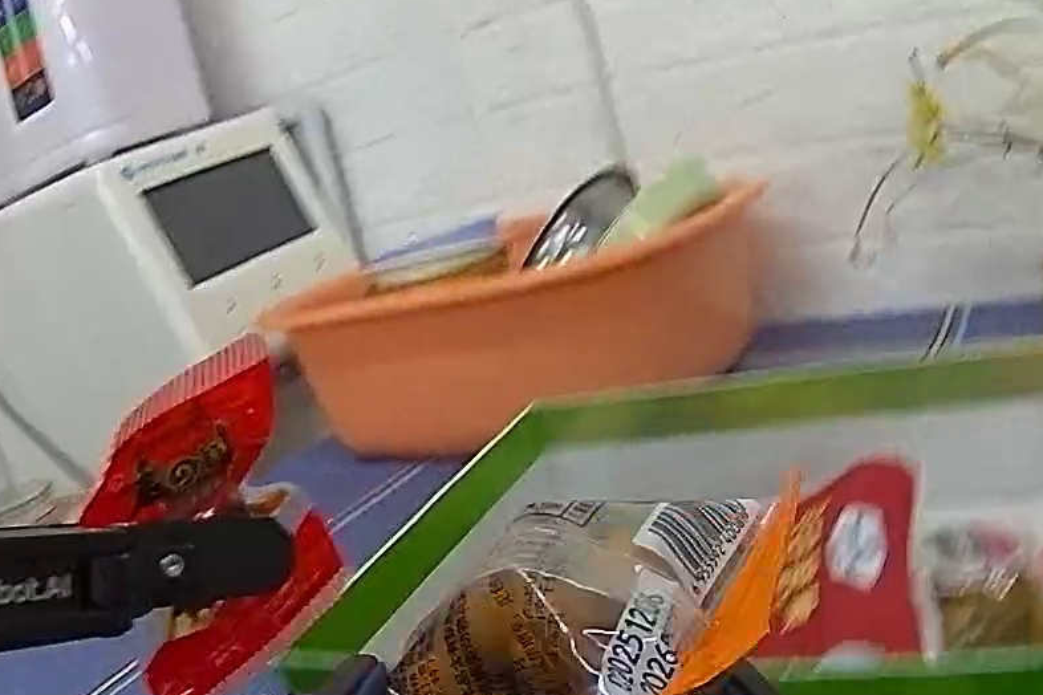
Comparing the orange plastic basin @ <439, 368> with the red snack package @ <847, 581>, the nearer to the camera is the red snack package.
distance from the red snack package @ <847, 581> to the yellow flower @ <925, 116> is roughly 15.3 in
